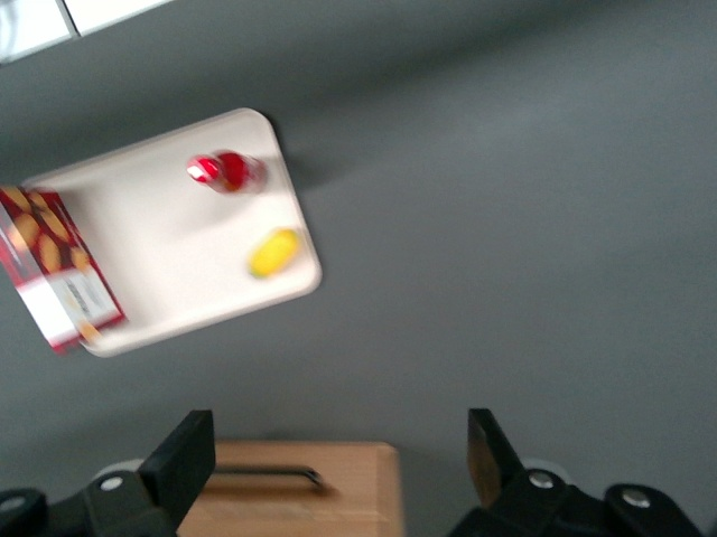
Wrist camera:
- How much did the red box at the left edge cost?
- The photo doesn't show a price, so I can't tell what the box cost.
- What distance is the tray at (168, 242) from the camera at in cm?
- approx. 61.2 cm
- So how far away from us is the spot at (70, 339) in this picture in cm?
- approx. 52.8 cm
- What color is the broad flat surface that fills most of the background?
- Plain dark gray
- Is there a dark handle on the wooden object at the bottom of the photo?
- Yes, a dark bar-shaped handle is attached to it.
- Is the spot at (64, 335) or is the spot at (245, 410) the farther one from the camera?
- the spot at (245, 410)
